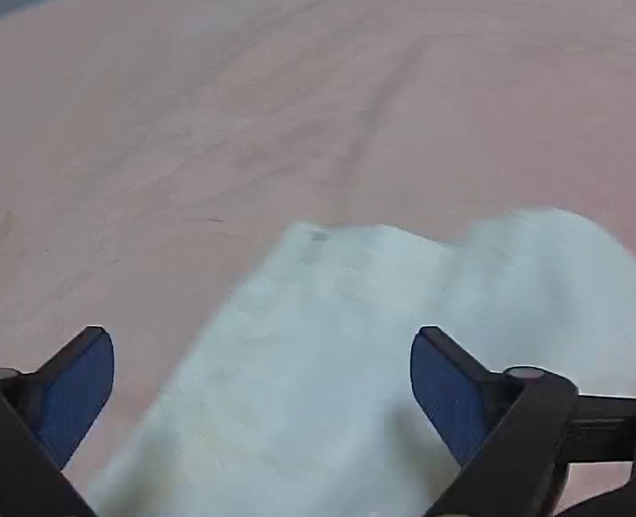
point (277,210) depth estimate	24.4 centimeters.
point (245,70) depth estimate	30.2 centimeters.
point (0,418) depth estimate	7.4 centimeters.
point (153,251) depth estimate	24.2 centimeters.
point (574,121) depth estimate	24.1 centimeters.
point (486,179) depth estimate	23.3 centimeters.
